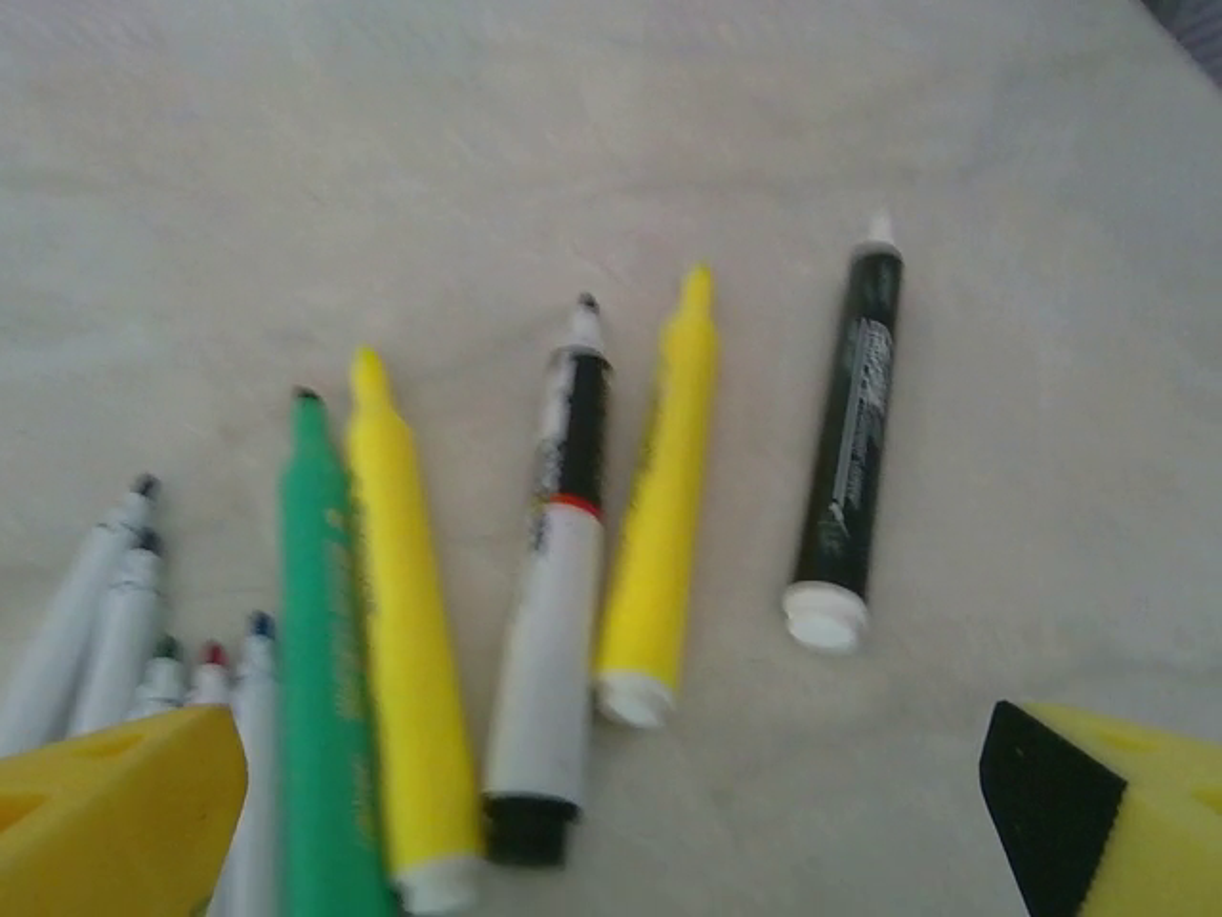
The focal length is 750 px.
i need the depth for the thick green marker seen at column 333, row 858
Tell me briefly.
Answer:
Somewhere near 115 mm.
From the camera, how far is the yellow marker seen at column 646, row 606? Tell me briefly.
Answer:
About 140 mm.
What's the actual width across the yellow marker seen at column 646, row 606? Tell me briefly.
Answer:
Best guess: 14 mm.
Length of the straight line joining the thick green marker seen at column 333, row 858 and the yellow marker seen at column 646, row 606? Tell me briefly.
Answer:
About 66 mm, straight-line.
